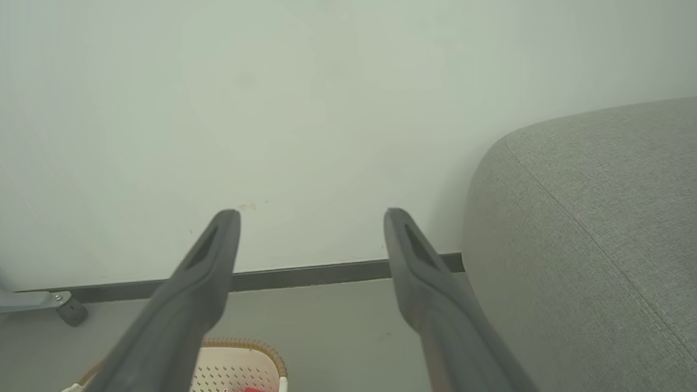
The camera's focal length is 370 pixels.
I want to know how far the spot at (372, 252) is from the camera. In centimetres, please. 69.9
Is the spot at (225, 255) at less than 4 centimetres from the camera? No.
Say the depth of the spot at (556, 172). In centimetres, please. 38.4
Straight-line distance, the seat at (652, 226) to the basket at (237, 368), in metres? 0.490
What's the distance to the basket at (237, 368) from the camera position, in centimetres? 48.5
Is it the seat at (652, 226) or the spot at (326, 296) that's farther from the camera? spot at (326, 296)
